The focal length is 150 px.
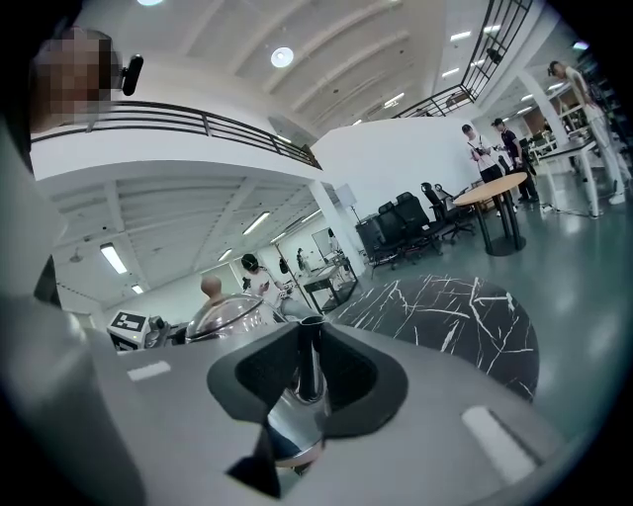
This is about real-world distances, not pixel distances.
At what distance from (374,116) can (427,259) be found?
7.89 m

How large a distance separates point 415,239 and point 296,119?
5.63 meters

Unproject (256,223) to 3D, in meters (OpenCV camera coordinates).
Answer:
(-1.506, -0.636, 3.711)

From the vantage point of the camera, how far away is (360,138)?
3.25 m

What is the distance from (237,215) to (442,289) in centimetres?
394.6

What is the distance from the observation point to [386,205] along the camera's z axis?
2767 millimetres

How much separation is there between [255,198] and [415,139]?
3988mm

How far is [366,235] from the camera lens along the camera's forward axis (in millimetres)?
3026

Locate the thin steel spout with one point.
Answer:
[311, 357]

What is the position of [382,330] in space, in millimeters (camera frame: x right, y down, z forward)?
(230, 280, 445)

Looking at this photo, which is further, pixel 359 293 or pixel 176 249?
pixel 176 249

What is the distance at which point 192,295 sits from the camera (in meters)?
4.50

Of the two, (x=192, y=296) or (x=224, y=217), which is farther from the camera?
(x=192, y=296)

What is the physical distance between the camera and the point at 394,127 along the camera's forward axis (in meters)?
2.79

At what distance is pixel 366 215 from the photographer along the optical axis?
11.939 feet

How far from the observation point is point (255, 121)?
287.7 cm

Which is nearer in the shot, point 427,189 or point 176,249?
point 427,189

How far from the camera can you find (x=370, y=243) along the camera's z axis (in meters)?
3.00
